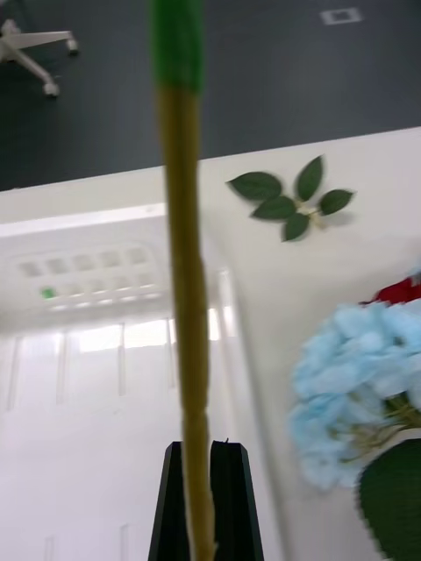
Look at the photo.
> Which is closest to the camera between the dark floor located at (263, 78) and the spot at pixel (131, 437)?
the spot at pixel (131, 437)
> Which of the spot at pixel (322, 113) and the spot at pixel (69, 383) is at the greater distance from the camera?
the spot at pixel (322, 113)
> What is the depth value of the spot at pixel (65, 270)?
32.8 cm
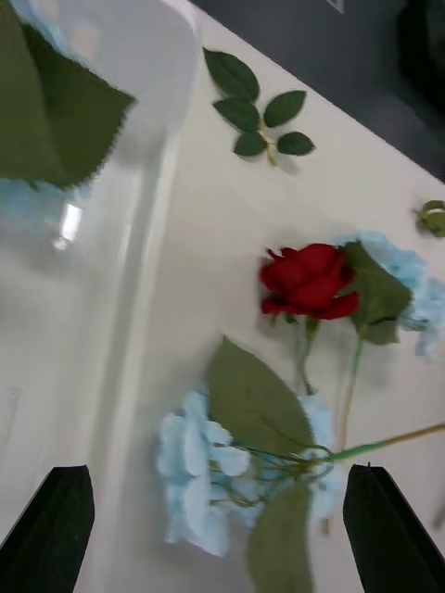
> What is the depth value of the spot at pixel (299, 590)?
24.4 cm
